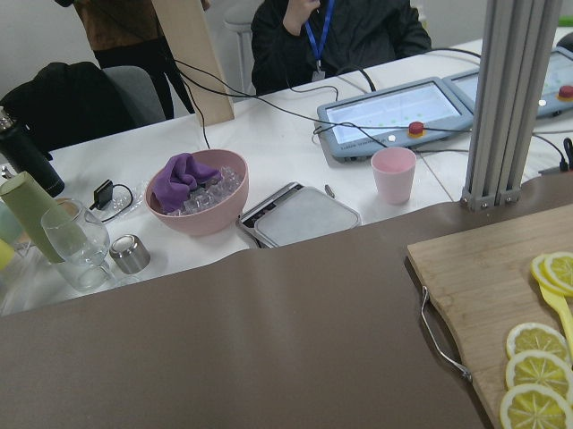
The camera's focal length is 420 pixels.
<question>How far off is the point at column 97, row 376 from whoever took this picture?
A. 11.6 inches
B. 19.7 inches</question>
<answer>B</answer>
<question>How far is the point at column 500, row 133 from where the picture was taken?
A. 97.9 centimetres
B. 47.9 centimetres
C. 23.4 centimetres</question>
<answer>B</answer>
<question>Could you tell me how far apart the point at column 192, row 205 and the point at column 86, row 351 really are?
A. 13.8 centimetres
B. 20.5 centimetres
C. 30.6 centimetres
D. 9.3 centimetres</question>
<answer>C</answer>
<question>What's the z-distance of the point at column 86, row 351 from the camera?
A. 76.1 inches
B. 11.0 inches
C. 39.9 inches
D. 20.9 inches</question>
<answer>D</answer>
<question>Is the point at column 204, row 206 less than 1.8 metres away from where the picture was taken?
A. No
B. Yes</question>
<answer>B</answer>
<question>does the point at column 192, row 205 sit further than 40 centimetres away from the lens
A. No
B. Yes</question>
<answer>B</answer>
